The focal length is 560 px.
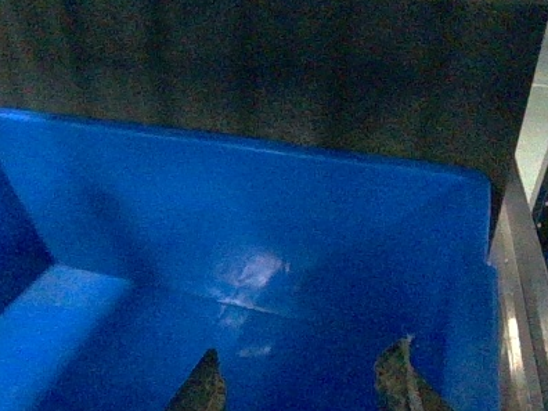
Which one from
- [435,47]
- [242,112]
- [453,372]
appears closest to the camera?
[453,372]

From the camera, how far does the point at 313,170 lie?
1.396 feet

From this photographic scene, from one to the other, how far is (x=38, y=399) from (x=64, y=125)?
232 mm

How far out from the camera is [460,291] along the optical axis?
0.975 ft

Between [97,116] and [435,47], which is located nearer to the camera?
[435,47]

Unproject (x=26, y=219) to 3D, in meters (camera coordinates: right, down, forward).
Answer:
(-0.252, 0.014, 0.556)

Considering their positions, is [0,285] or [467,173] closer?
[467,173]

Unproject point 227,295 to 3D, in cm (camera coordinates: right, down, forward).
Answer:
(-4.4, 8.4, 51.9)

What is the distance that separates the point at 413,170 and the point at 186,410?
1.138 ft

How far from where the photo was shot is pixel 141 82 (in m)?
0.460

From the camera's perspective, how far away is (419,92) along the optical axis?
39.6cm

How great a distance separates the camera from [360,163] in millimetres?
412

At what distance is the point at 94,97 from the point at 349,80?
22.2 centimetres

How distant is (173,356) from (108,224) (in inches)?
5.64

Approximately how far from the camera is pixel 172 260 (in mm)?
521

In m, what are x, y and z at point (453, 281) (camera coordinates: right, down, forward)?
(0.098, 0.042, 0.309)

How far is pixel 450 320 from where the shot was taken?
279 millimetres

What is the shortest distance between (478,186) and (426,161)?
4.3 centimetres

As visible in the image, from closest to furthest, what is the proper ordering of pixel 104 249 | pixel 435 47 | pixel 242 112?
pixel 435 47
pixel 242 112
pixel 104 249

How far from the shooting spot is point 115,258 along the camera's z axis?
1.781 ft

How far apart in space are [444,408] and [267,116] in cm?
37.4

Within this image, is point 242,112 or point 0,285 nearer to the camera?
point 242,112

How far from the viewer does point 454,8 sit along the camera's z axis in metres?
0.368
